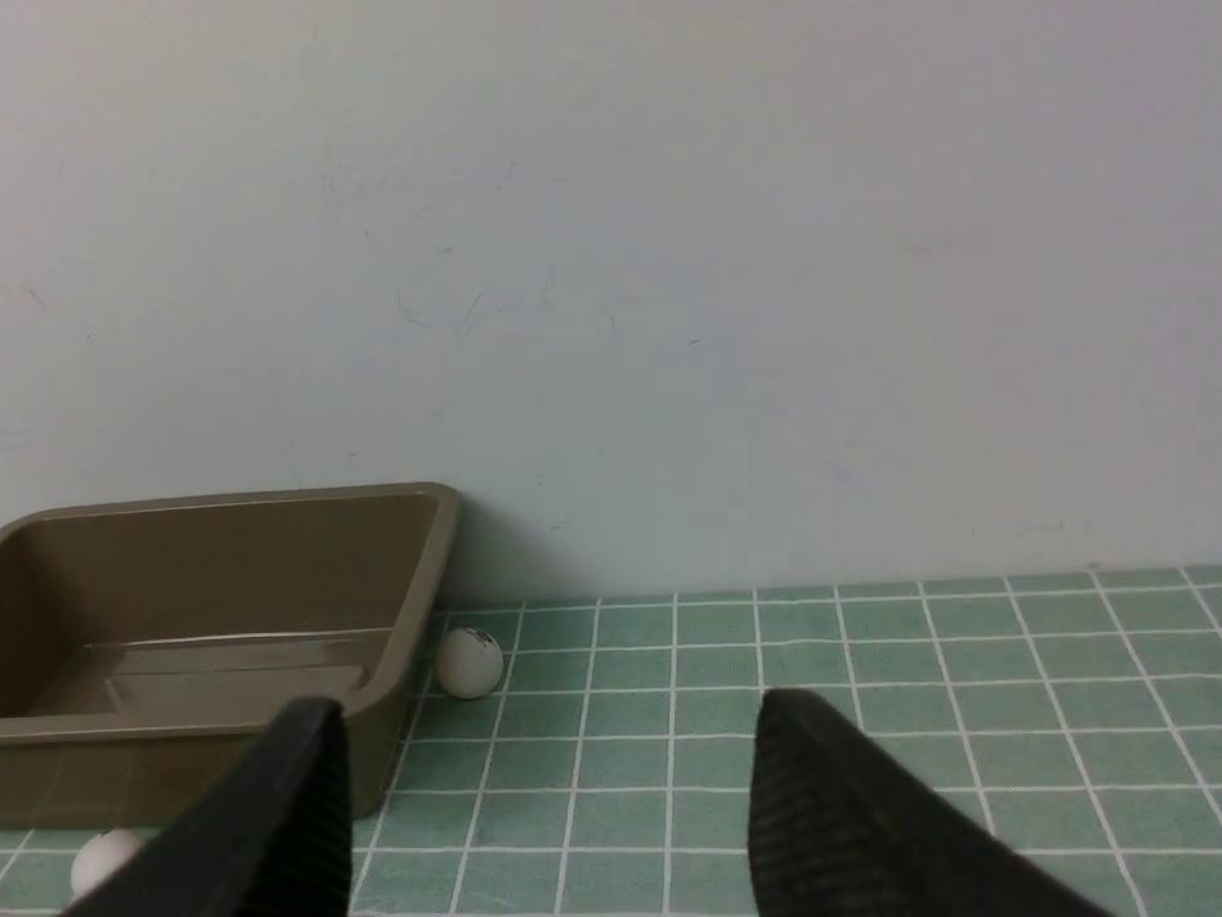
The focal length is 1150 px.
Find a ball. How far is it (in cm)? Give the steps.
Pixel: (469, 660)
Edge pixels: (469, 628), (469, 698)
Apparent size = 698 − 628 = 70 px
Real size ≈ 3.9 cm
Distance from the camera = focal length × real size ÷ apparent size = 1150 × 3.9 ÷ 70 = 64.1 cm
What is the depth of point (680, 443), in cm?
67.5
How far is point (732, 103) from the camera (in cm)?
57.9
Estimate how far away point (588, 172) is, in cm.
60.5
